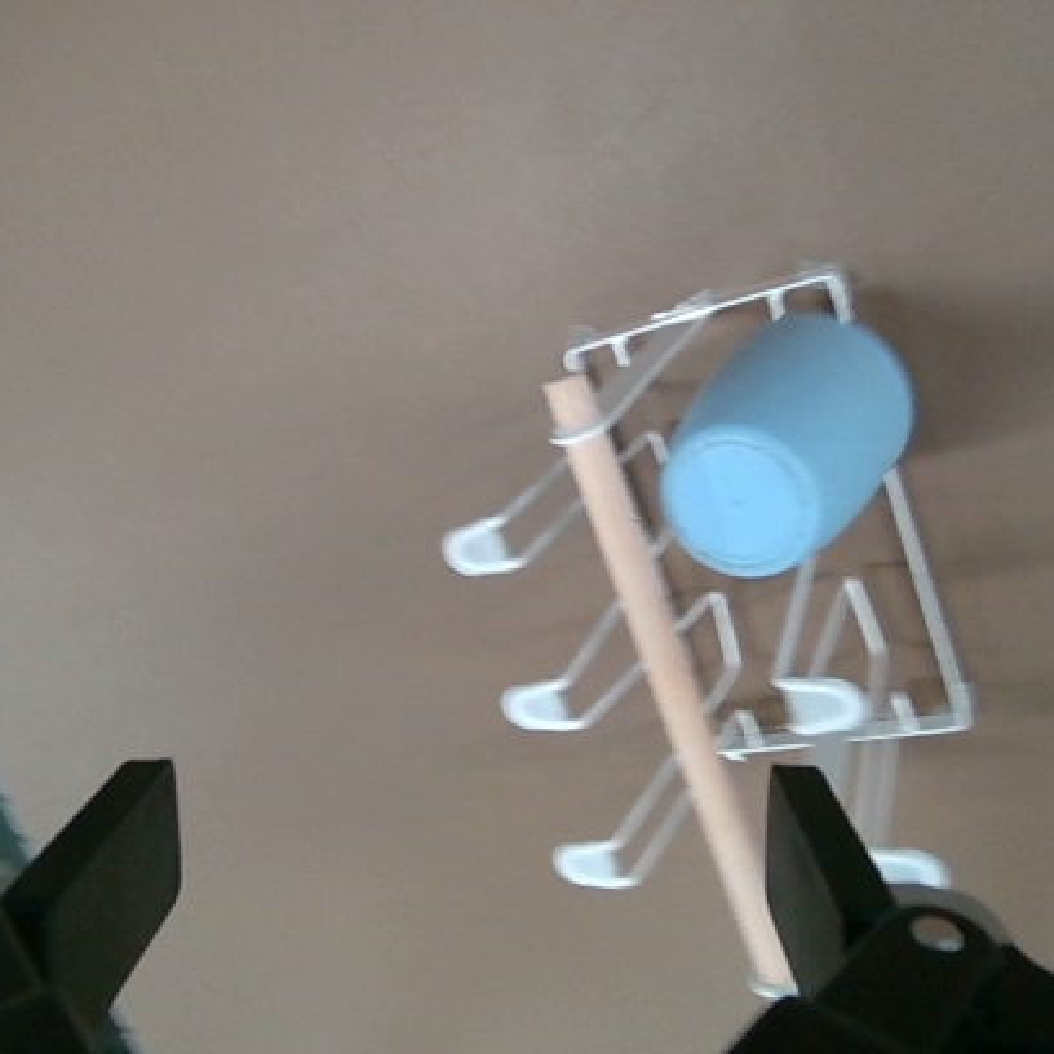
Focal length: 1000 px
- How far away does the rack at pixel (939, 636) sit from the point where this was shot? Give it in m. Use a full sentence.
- The range from the camera to the rack at pixel (939, 636) is 0.474 metres.
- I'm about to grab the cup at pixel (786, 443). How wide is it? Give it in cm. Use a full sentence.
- The breadth of the cup at pixel (786, 443) is about 6.7 centimetres.
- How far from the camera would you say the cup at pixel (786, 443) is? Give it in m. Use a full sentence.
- In this image, the depth of the cup at pixel (786, 443) is roughly 0.305 metres.
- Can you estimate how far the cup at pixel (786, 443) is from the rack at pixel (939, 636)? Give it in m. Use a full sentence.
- distance from the rack at pixel (939, 636) to the cup at pixel (786, 443) is roughly 0.223 metres
